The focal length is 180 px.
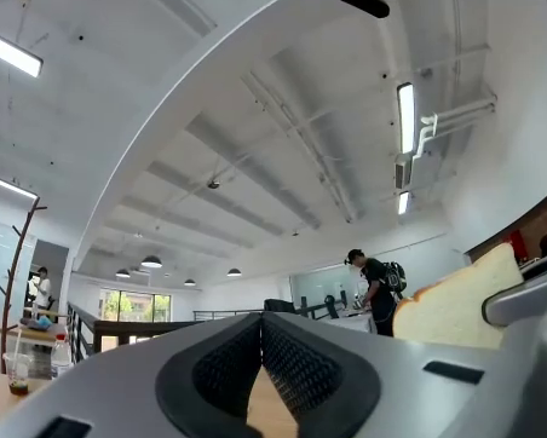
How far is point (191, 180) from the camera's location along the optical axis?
376.9 centimetres

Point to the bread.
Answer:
(461, 304)

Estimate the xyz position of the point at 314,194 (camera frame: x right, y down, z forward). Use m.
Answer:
(1.032, -0.634, 4.600)

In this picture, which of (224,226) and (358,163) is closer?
(358,163)

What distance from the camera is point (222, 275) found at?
663.3 centimetres

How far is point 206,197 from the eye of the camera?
4.181 m

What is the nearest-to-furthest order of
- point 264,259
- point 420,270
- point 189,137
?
1. point 189,137
2. point 420,270
3. point 264,259

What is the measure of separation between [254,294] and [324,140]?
5.273 meters

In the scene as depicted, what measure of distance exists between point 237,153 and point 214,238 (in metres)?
3.832

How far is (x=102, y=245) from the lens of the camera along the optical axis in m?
4.625

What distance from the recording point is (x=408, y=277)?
4.479 m

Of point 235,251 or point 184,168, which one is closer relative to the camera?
point 184,168

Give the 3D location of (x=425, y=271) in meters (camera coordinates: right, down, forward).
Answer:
(4.312, 1.435, 4.271)

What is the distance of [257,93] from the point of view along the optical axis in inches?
78.70

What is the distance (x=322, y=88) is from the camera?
6.988 ft

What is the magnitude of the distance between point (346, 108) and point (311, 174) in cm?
167.1

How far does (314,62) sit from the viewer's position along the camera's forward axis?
1.810 m

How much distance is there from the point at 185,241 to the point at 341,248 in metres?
5.327
